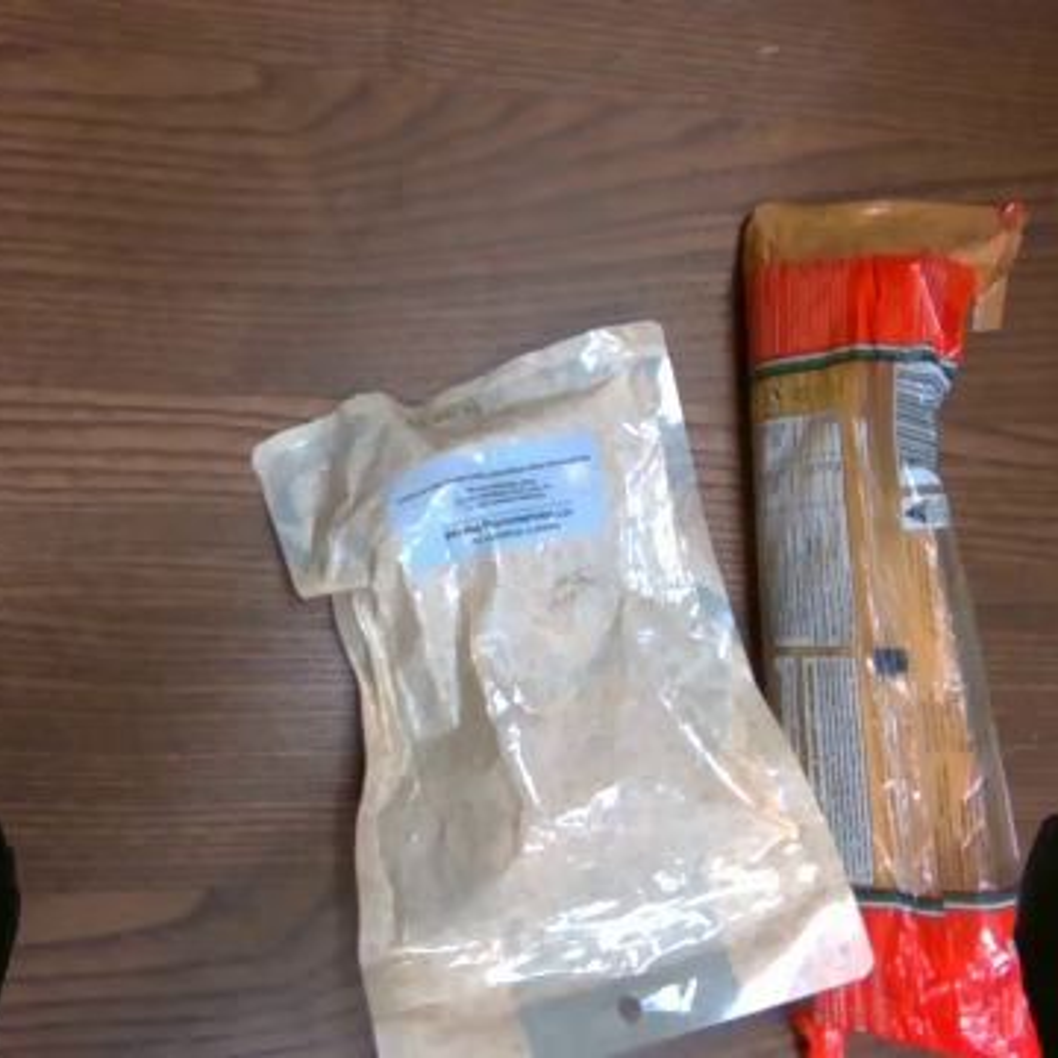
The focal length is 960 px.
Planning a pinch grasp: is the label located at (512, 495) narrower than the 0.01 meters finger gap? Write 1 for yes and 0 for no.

0

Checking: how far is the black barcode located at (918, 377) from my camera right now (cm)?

31.0 centimeters

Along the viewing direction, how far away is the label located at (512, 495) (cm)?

30.8 centimeters

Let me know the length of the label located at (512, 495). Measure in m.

0.072 meters

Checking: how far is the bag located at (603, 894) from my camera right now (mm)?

297 millimeters

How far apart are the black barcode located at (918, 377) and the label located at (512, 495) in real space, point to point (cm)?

13.8 centimeters

